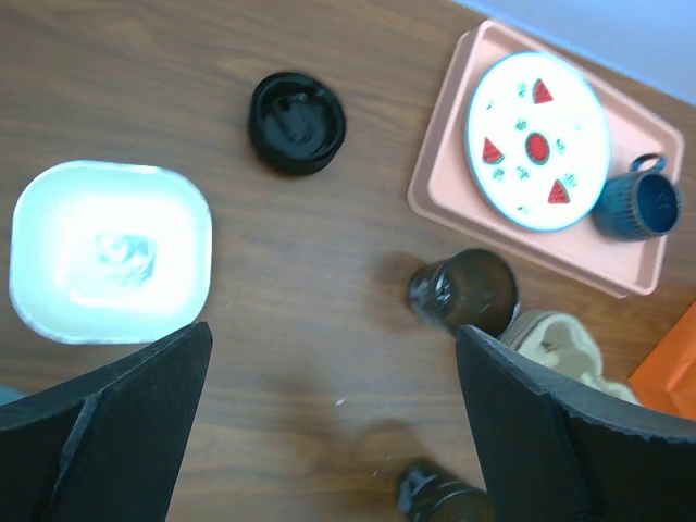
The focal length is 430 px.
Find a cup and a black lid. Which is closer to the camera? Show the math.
Cup: pixel (638, 203), depth ~ 49.7 cm
Black lid: pixel (296, 114), depth ~ 39.9 cm
Comparison: 39.9 < 49.7
Closer: black lid
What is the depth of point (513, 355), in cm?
11.6
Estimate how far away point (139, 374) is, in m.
0.098
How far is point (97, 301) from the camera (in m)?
0.363
